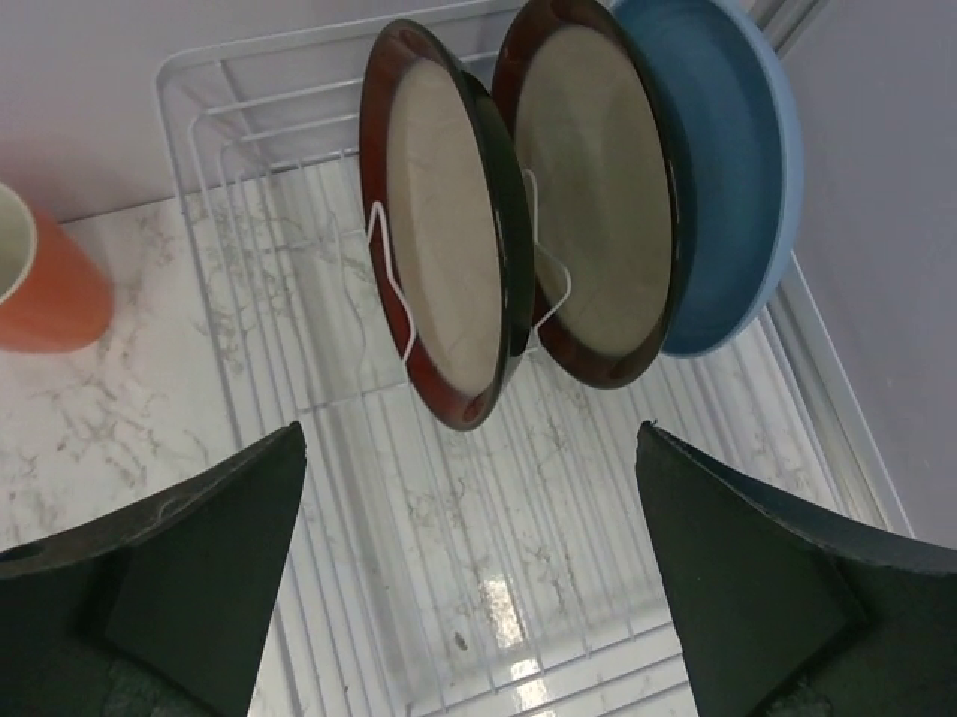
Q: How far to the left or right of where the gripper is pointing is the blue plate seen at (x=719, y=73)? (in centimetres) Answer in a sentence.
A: To be in line with the blue plate seen at (x=719, y=73), the fingertips should slide 11.7 centimetres to the right.
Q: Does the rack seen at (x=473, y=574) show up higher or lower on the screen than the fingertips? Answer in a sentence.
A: In the frame, the rack seen at (x=473, y=574) appears lower than the fingertips.
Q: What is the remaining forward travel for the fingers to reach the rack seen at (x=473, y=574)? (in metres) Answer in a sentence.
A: Along the tool axis, the rack seen at (x=473, y=574) sits beyond the tool tip by 0.057 metres.
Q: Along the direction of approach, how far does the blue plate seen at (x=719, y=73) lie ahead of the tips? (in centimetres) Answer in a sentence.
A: The fingertips would come level with the blue plate seen at (x=719, y=73) after a forward move of 19.5 centimetres.
